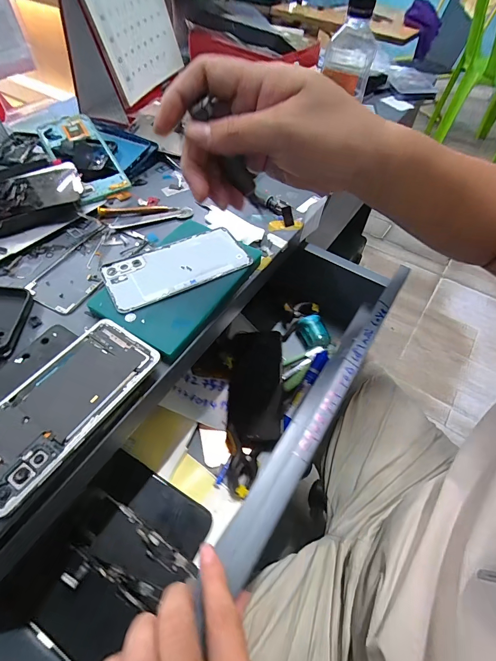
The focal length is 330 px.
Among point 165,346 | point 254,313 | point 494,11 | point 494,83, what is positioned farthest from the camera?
point 494,83

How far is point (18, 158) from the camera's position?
18.44 inches

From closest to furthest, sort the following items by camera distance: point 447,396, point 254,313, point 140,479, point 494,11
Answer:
point 140,479, point 254,313, point 447,396, point 494,11

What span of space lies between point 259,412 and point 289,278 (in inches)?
8.46

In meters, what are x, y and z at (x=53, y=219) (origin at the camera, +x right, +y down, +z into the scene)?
(-0.236, -0.135, 0.403)

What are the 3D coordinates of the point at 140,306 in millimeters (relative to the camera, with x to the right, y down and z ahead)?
(-106, -23, 326)

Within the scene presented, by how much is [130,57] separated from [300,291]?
18.77 inches

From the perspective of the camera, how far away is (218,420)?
0.442 meters

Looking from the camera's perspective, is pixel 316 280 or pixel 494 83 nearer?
pixel 316 280

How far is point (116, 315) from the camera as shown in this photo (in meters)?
0.320

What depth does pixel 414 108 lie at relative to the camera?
25.97 inches

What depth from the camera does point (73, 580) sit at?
11.47 inches

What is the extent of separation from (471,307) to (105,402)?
141.5cm

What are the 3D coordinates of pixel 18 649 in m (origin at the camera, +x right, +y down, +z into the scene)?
(-0.186, 0.259, 0.268)

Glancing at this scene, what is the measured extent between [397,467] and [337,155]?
0.424m

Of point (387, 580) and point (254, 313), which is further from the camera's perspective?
point (254, 313)

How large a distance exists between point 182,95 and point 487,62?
2.291m

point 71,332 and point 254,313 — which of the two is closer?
point 71,332

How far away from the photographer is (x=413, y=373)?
1131 mm

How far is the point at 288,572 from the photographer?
1.402 ft

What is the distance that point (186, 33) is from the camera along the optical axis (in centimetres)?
71.1

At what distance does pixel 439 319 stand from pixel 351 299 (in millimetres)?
940

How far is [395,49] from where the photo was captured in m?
1.036
